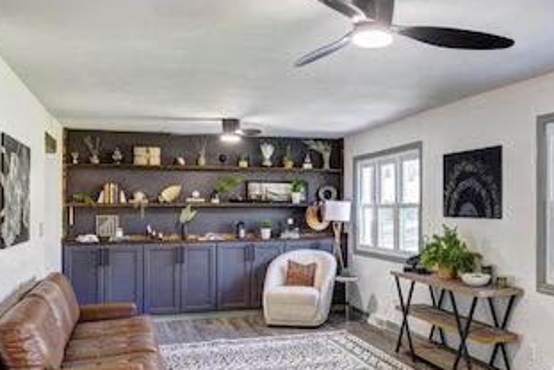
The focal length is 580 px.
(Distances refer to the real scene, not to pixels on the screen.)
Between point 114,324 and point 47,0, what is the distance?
2.98 meters

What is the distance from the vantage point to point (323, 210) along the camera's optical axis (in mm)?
8144

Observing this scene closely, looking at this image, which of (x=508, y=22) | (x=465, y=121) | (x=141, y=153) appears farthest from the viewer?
(x=141, y=153)

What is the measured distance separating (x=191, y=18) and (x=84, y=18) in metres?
0.54

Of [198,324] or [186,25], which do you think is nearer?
[186,25]

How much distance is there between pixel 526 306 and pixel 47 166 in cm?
517

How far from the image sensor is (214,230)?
8267 millimetres

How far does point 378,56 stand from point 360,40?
118 centimetres

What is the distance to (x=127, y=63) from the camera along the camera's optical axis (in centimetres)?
422

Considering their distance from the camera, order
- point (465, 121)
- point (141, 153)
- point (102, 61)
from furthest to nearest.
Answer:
point (141, 153), point (465, 121), point (102, 61)

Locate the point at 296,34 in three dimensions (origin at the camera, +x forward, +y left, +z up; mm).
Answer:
(3371, -130, 833)

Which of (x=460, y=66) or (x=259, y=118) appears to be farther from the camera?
(x=259, y=118)

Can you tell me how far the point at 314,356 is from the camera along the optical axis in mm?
5403

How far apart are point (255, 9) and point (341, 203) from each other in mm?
4647

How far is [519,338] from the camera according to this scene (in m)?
4.17

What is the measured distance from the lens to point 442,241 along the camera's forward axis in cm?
493

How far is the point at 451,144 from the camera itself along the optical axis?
5.32 metres

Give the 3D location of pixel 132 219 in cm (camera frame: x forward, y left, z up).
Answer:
(806, 183, -49)

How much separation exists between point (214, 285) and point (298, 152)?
7.38ft

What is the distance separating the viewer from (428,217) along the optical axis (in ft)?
18.8

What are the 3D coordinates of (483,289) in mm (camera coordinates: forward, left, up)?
(4241, -1602, -805)

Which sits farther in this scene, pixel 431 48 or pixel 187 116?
pixel 187 116

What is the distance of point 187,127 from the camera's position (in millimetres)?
7459
